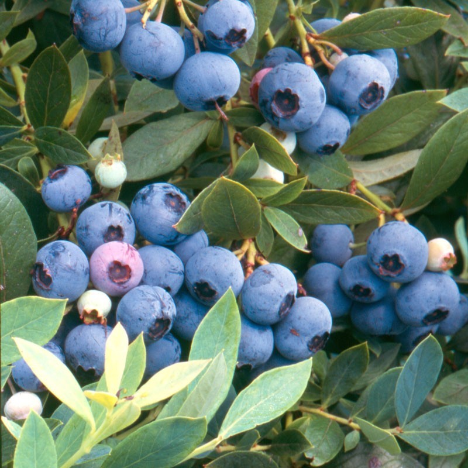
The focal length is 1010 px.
The true width of the cluster of blue berries at (322, 92) is 0.03 metres.
The berry shaped like sphere at (291, 97) is approximately 0.02 metres in width.
